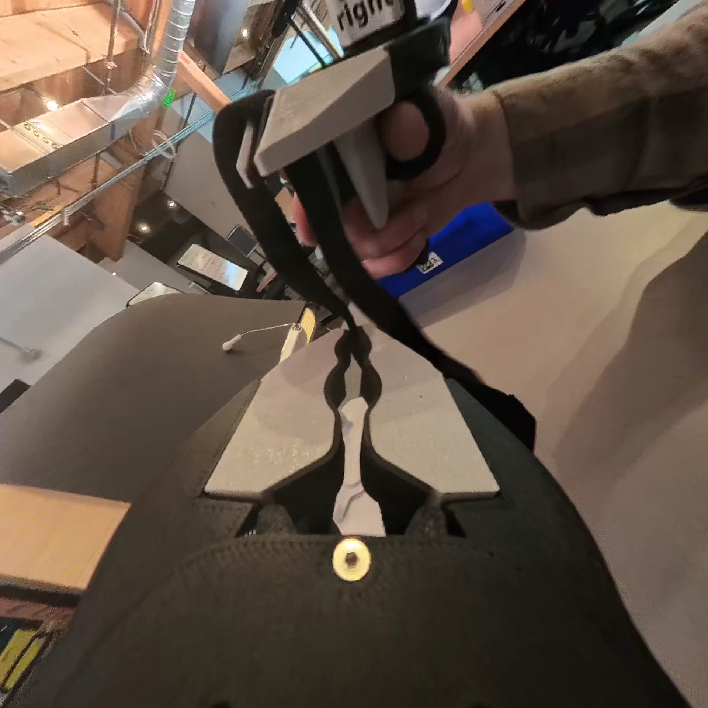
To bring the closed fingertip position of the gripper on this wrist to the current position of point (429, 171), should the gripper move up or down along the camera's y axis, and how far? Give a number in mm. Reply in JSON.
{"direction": "up", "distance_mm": 94}

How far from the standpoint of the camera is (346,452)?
43.5cm

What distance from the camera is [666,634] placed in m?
0.160

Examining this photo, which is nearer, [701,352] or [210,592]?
[210,592]

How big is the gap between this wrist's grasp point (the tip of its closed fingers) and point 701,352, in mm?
260

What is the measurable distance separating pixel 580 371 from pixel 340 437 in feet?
0.923

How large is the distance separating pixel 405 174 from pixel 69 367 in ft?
1.640

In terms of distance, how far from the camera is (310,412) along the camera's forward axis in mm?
82

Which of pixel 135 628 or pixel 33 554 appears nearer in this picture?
pixel 135 628

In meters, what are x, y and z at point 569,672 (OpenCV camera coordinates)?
(0.028, 0.041, 0.038)

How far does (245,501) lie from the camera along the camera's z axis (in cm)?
6.2

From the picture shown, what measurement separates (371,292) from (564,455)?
23.5 centimetres

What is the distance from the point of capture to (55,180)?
3.172m

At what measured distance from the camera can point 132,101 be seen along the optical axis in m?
3.194

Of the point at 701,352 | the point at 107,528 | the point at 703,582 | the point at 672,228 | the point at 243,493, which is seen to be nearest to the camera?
the point at 243,493

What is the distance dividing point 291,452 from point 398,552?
0.032 meters

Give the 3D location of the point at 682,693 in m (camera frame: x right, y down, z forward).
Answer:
(0.164, 0.169, 0.148)

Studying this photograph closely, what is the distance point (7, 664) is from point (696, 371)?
4216mm

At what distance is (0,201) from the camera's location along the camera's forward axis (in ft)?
8.920

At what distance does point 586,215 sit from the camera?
1.187ft

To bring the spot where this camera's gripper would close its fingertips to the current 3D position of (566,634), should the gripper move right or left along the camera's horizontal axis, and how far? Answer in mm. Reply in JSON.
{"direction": "right", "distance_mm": 29}

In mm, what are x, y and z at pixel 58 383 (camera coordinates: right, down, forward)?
(-376, 38, 377)

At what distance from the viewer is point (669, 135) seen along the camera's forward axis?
0.193 m

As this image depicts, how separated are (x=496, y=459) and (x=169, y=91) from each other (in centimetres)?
568.5

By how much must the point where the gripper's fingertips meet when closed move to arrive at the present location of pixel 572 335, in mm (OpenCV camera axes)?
(213, -7, 148)

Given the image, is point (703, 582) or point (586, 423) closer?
point (703, 582)

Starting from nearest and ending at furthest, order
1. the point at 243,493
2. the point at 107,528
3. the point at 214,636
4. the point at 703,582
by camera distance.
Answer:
the point at 214,636 < the point at 243,493 < the point at 703,582 < the point at 107,528
